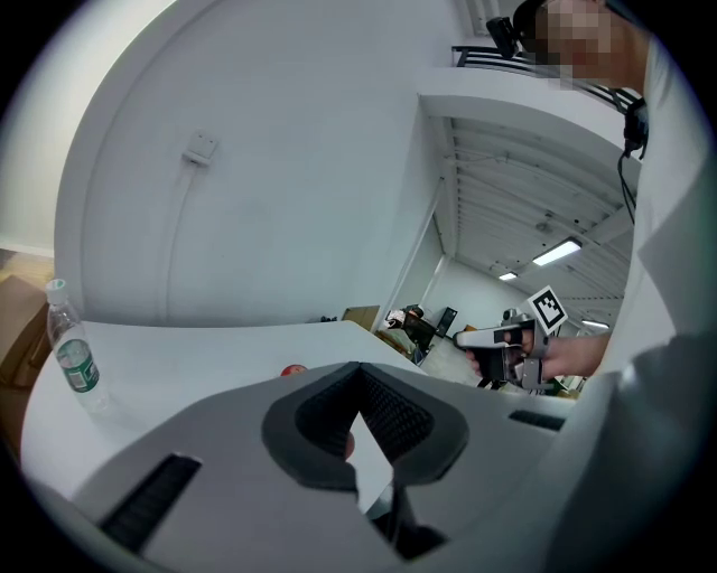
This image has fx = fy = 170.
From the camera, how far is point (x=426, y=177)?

about 1.413 m

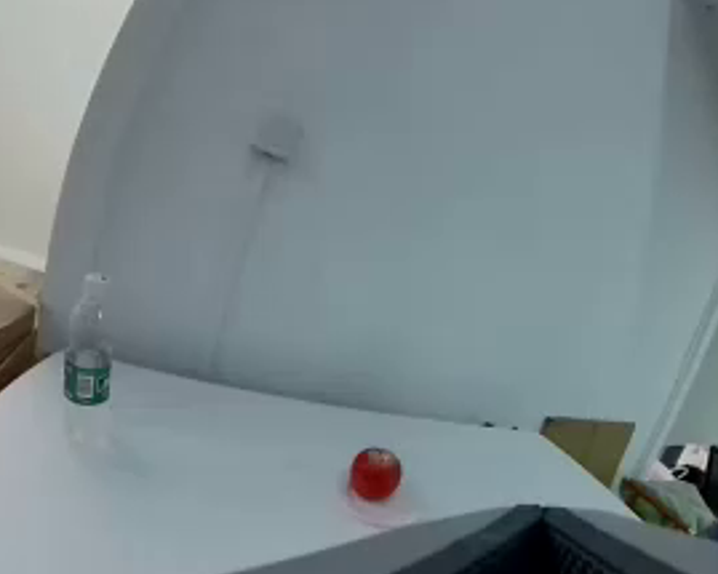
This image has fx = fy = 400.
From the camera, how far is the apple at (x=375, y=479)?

about 0.587 m

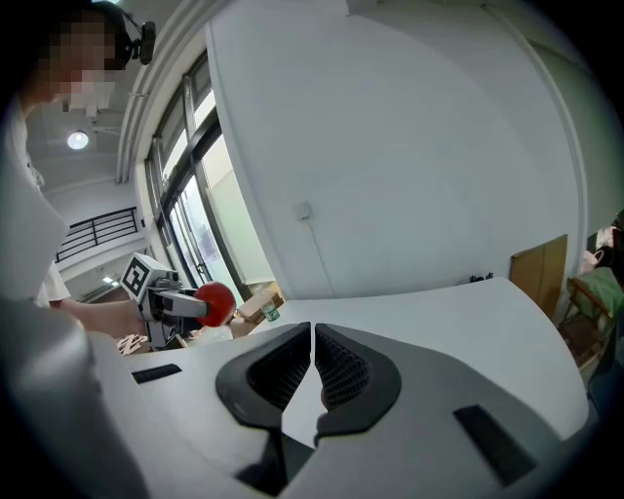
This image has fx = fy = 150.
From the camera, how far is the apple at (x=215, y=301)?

about 0.198 m

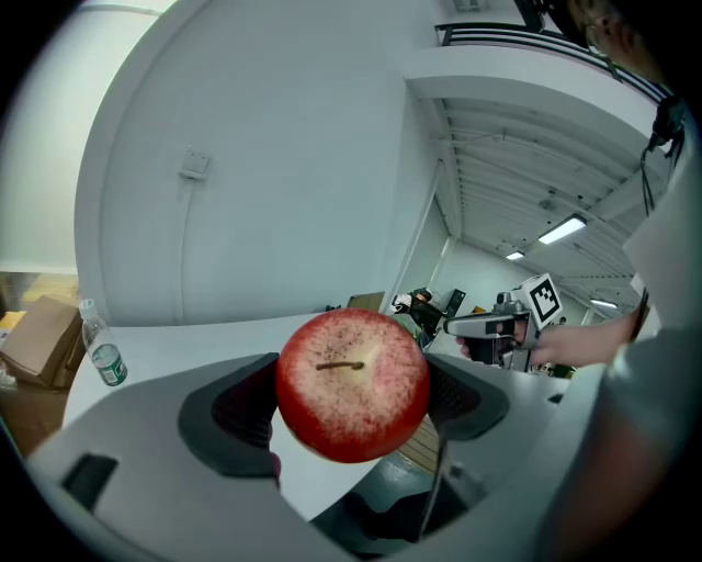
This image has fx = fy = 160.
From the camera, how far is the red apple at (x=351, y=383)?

about 0.067 m

